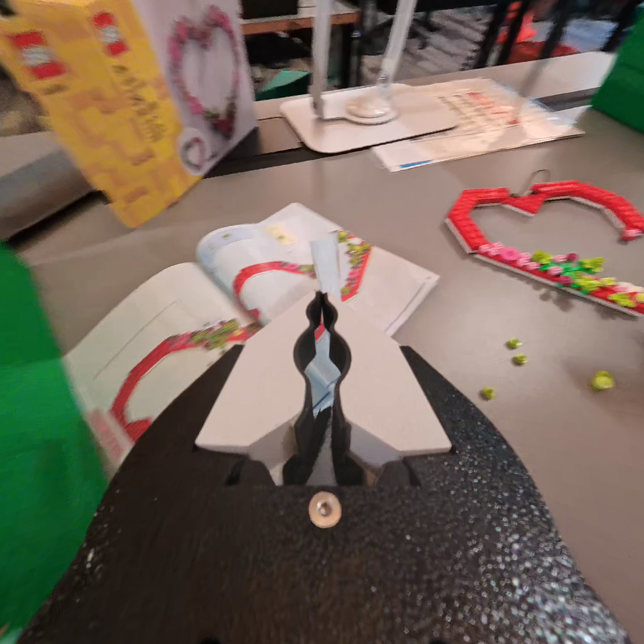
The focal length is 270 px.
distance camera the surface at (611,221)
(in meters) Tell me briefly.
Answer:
Looks like 0.28 meters.
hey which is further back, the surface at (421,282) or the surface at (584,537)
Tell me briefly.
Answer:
Looks like the surface at (421,282).
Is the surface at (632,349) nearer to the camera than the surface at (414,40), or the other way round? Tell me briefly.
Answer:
Closer: the surface at (632,349)
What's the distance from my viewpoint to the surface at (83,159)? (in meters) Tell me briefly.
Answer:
Maybe 0.21 meters.
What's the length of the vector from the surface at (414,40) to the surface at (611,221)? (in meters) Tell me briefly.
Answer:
Roughly 4.38 meters in a straight line.
